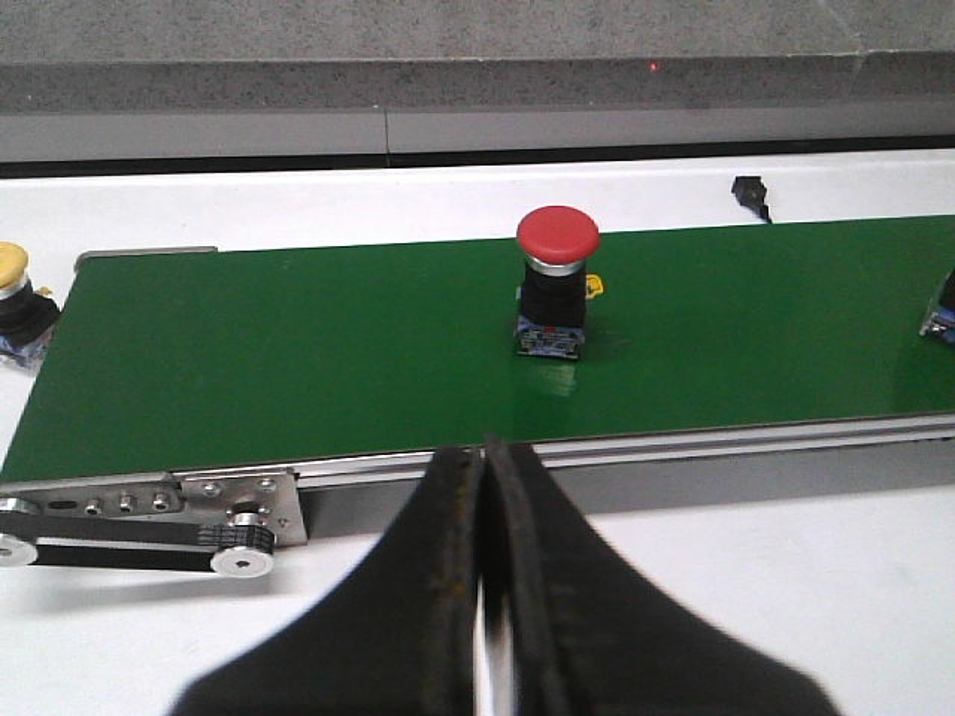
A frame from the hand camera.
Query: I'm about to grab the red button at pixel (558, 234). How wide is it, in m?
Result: 0.037 m
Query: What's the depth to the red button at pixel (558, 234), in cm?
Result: 33.3 cm
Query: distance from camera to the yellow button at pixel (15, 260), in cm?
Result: 41.1 cm
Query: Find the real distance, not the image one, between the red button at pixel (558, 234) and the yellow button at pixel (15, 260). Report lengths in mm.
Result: 305 mm
